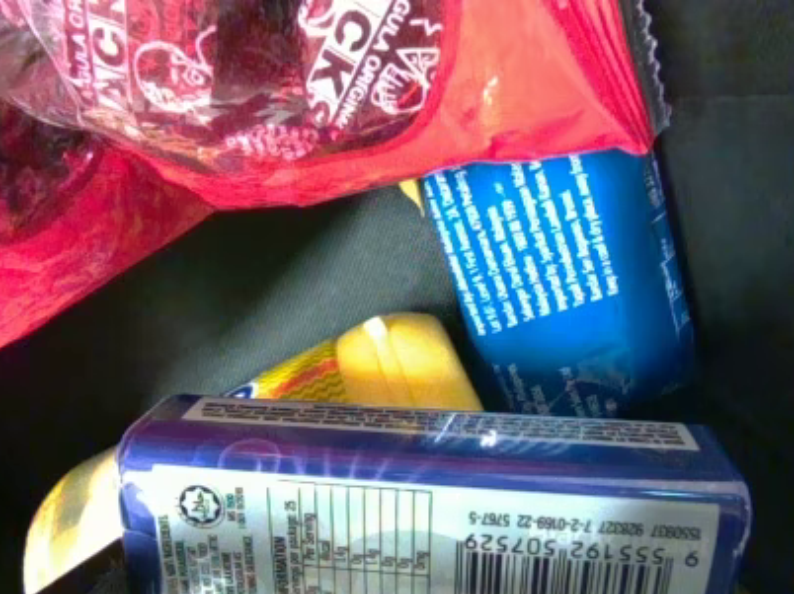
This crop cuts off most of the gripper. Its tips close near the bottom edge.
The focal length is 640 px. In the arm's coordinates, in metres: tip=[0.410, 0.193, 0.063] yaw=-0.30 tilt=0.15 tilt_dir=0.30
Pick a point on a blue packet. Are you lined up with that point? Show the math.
Blue packet: pixel (552, 225)
Spot straight below the gripper: (401, 586)
Error right in the image ≈ 0.030 m
Error up in the image ≈ 0.049 m
Image right, in the arm's axes = (cos(yaw), sin(yaw)) = (cos(-0.30), sin(-0.30)) = (0.955, -0.296)
Image up, in the arm's axes = (-sin(yaw), cos(yaw)) = (0.296, 0.955)
Move = error right × image right + error up × image up = 0.030 × (0.955, -0.296) + 0.049 × (0.296, 0.955) = (0.043, 0.038) m
New position = tip + move = (0.410, 0.193) + (0.043, 0.038) = (0.453, 0.231) m
Distance to move = √(0.043² + 0.038²) = 0.057 m
Lined up (within 0.02 m)? 0.057 ≥ 0.02, so no
